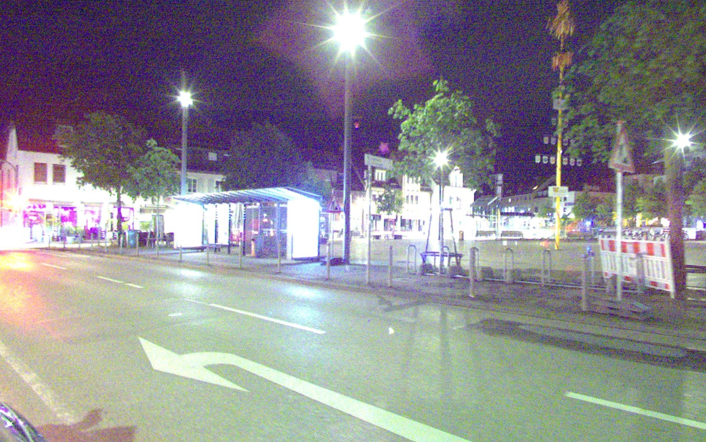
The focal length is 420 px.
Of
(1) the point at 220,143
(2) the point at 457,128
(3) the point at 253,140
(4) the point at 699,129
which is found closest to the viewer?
(4) the point at 699,129

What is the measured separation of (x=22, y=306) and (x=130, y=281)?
3.38 metres

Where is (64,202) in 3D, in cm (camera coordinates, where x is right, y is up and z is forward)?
(-2319, 143, 3425)

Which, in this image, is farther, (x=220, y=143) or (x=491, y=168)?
(x=220, y=143)

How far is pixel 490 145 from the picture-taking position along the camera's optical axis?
1264cm

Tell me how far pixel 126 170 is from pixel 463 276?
954 inches

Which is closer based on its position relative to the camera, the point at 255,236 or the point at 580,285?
the point at 580,285

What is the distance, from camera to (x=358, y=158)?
5703 centimetres

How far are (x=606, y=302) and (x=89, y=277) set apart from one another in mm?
12221

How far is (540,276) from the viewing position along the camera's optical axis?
10.9 meters

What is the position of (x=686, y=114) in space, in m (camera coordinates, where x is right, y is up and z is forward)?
(6.40, 1.98, 7.98)

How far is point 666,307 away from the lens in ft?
23.0

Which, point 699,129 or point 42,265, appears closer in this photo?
point 699,129

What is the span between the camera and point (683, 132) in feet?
26.8

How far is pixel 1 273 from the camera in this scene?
1297 cm

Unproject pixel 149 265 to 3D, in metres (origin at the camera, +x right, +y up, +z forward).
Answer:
(-7.66, -1.61, 15.98)

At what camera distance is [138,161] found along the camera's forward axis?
2445 centimetres

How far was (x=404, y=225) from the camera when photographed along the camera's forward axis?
64824 mm

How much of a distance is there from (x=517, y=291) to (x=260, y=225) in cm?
1179

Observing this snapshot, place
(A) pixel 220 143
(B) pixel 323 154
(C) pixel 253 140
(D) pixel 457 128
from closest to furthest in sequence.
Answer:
(D) pixel 457 128
(C) pixel 253 140
(A) pixel 220 143
(B) pixel 323 154

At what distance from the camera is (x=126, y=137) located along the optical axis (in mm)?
28578

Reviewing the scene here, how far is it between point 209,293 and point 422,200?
54.8 metres

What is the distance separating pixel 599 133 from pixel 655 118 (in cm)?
112
